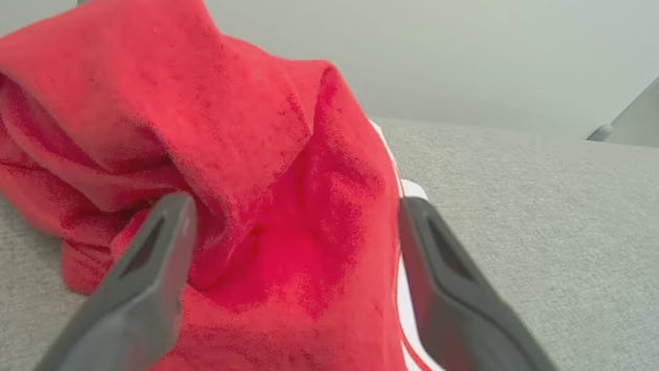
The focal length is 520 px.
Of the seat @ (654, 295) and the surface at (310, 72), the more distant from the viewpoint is the seat @ (654, 295).
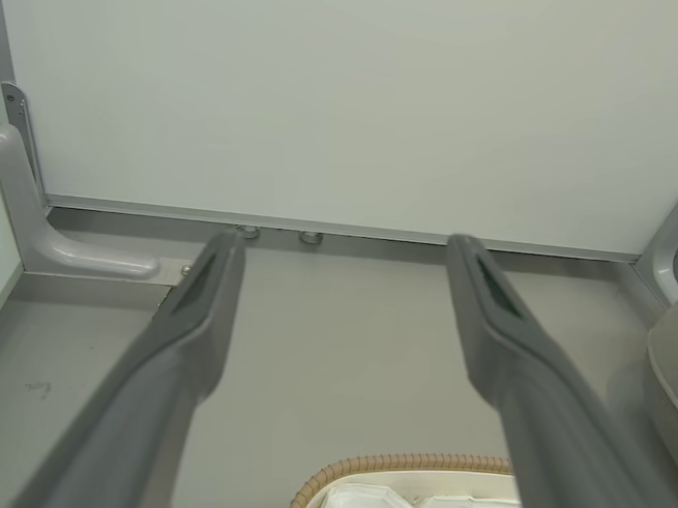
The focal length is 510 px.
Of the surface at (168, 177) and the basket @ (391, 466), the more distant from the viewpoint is the surface at (168, 177).
